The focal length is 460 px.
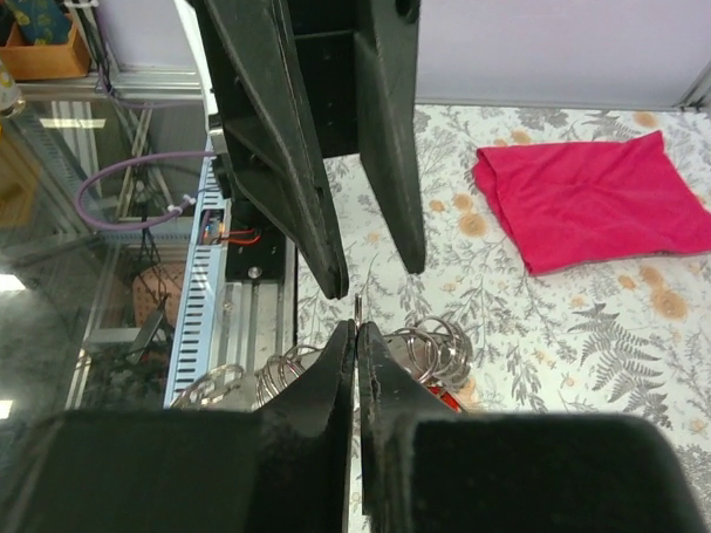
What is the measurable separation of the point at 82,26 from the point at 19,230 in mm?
317

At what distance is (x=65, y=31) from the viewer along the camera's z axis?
0.71 meters

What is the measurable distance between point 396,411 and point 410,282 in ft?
1.60

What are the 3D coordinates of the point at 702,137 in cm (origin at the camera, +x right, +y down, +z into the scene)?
(57.5, -21.4, 74.7)

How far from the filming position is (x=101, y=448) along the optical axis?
0.03 meters

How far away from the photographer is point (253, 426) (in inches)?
1.33

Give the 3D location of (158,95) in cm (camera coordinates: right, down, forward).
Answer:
(-30.7, -26.7, 71.7)

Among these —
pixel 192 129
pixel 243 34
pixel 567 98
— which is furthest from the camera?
pixel 567 98

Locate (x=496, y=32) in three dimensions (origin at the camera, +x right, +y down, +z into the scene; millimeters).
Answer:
(221, -368, 716)

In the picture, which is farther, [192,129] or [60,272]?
[192,129]

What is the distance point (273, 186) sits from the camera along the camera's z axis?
0.563 ft

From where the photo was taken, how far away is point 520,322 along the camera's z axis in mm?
541

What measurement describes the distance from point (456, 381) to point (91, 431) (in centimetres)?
48.8

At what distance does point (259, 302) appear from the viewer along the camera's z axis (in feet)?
1.75

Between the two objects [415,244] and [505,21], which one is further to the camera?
[505,21]

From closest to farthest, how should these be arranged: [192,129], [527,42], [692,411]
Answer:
[692,411] < [192,129] < [527,42]

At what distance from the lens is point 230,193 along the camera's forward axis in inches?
20.08

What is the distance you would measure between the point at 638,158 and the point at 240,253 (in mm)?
598

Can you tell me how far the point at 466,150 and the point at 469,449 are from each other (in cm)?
70.3

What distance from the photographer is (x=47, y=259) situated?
1.783 feet

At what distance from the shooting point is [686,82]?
2.655 ft

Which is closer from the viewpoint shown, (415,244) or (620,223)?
(415,244)

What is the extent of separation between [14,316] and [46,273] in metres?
0.06
